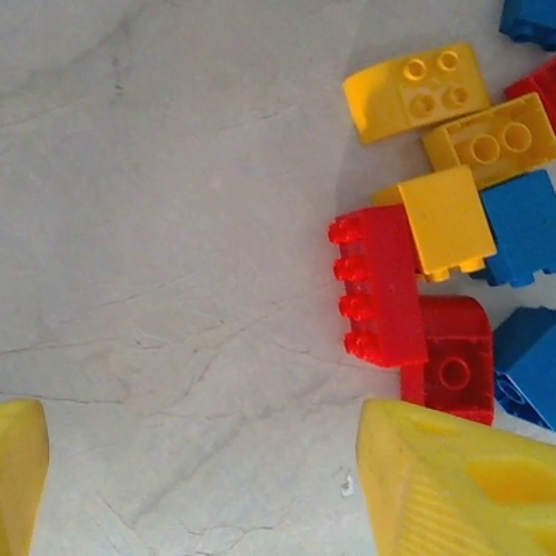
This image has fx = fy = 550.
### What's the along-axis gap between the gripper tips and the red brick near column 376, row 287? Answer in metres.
about 0.117m

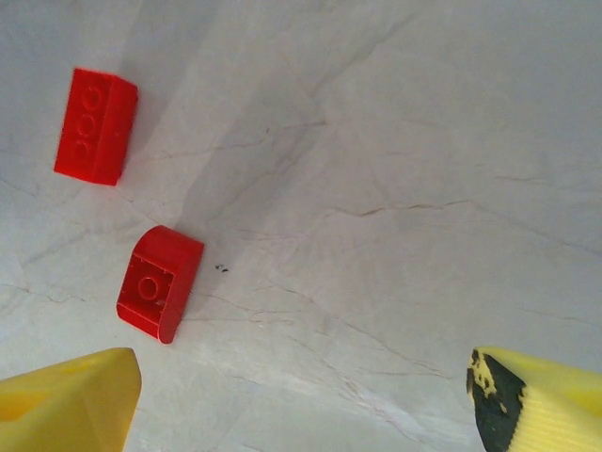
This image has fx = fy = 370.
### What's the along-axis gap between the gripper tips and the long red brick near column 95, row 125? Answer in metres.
about 0.151m

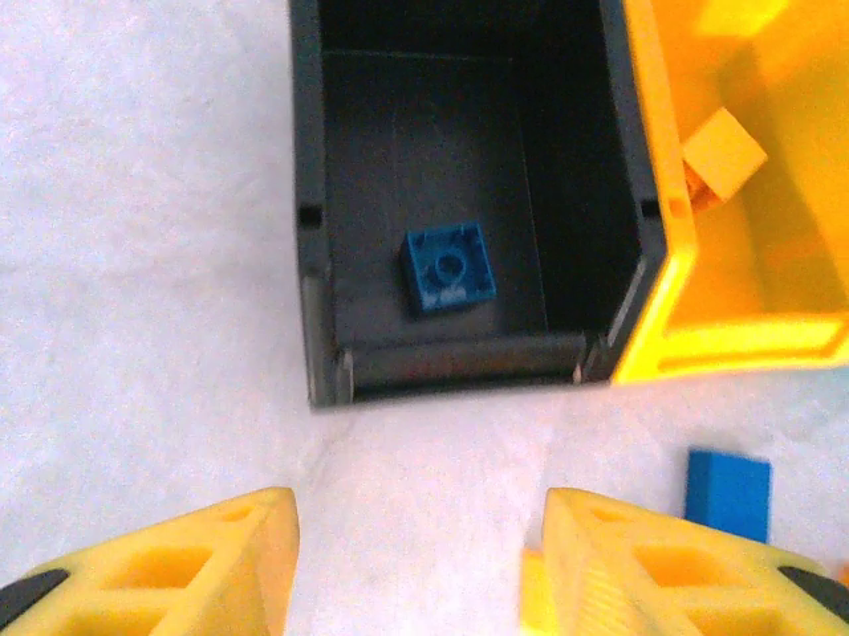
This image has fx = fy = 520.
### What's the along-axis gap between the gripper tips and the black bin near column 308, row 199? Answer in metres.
about 0.085m

